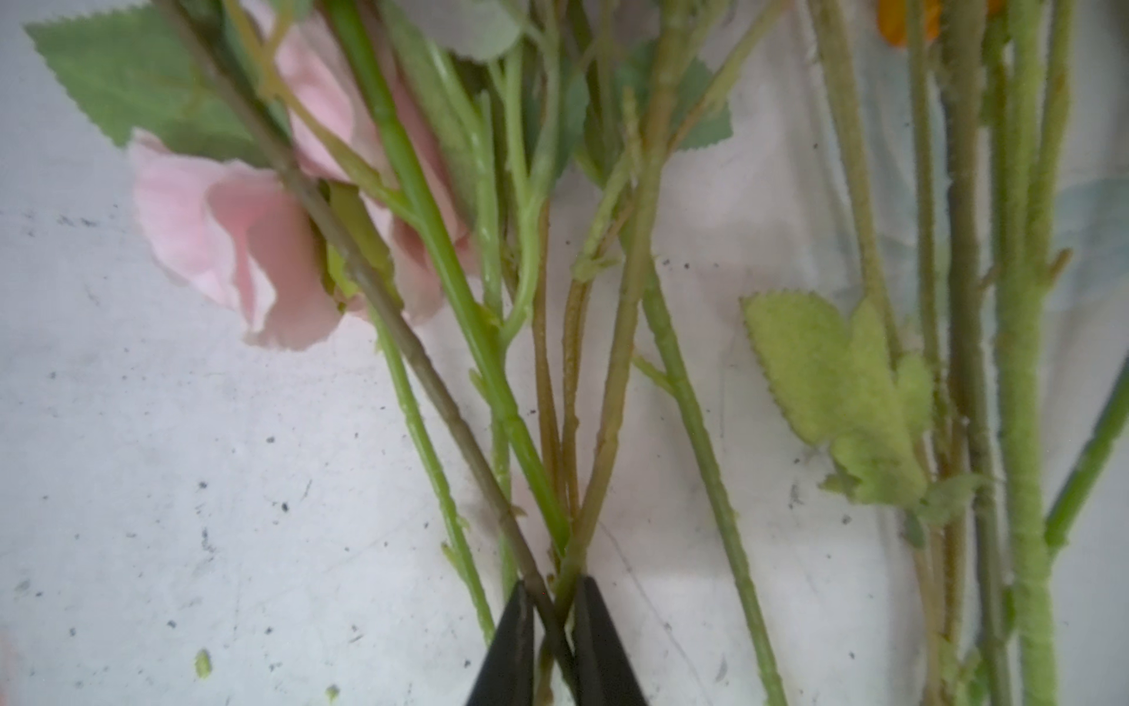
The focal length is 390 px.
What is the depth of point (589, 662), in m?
0.065
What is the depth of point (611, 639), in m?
0.070
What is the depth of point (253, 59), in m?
0.069
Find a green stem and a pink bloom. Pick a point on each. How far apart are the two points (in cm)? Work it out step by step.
Green stem: pixel (480, 342), depth: about 7.9 cm
Pink bloom: pixel (225, 226), depth: about 7.0 cm
Gap across the image: about 4.7 cm
Depth gap = 7.9 - 7.0 = 0.9 cm
Straight-line distance = sqrt(gap across the image^2 + depth gap^2) = sqrt(4.7^2 + 0.9^2) = 4.8 cm
